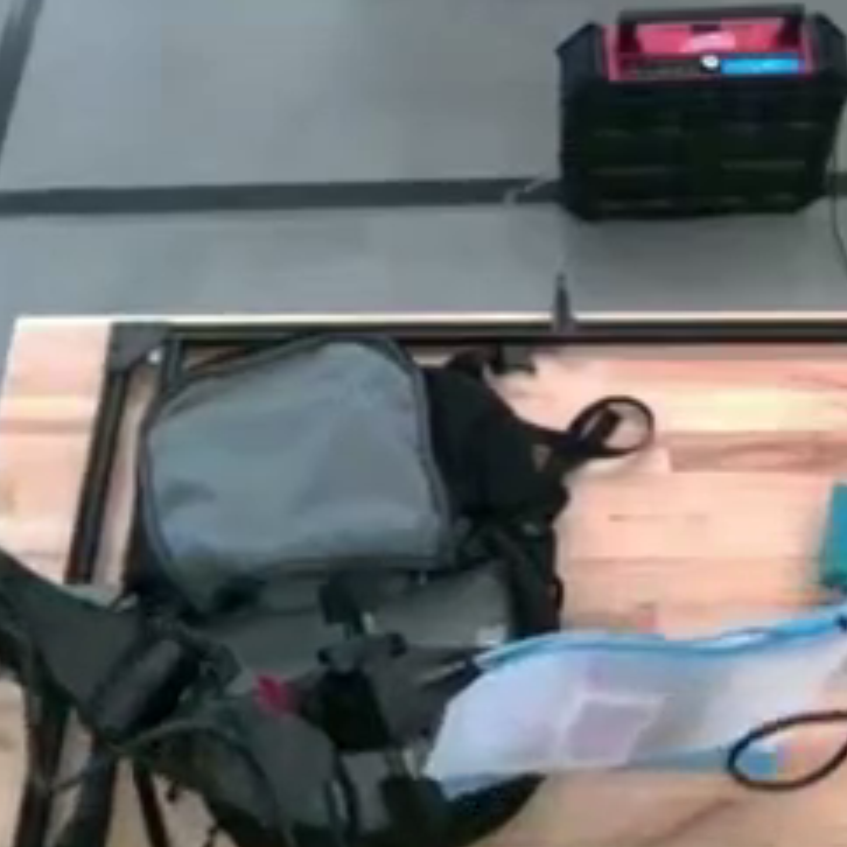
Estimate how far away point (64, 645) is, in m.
0.648
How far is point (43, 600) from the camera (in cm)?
65.7
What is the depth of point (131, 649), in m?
0.651
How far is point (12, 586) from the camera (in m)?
0.655
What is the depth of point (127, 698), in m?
0.642
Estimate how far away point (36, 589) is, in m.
0.657
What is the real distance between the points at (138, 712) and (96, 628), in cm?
5.6
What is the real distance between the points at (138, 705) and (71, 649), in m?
0.051
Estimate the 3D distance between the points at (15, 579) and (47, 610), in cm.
2.7
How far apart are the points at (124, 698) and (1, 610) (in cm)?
9.0
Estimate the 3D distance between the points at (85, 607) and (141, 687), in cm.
6.0
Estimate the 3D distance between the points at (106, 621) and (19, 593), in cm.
5.4
